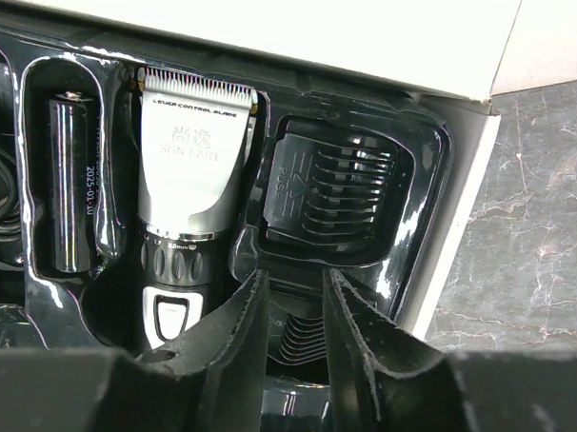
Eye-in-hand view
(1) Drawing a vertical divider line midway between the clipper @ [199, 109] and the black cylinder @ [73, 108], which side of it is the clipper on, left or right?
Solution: right
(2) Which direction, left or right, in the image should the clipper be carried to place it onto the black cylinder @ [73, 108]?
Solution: left
